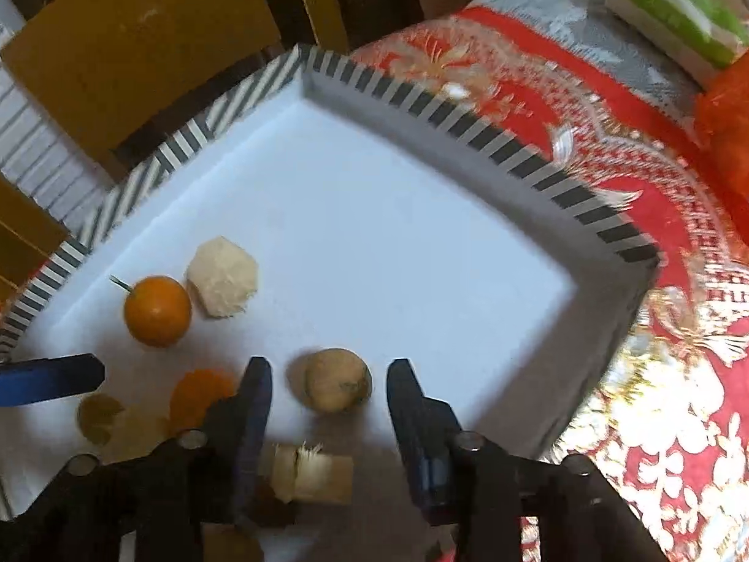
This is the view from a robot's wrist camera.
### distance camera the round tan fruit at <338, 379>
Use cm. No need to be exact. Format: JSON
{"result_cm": 13}

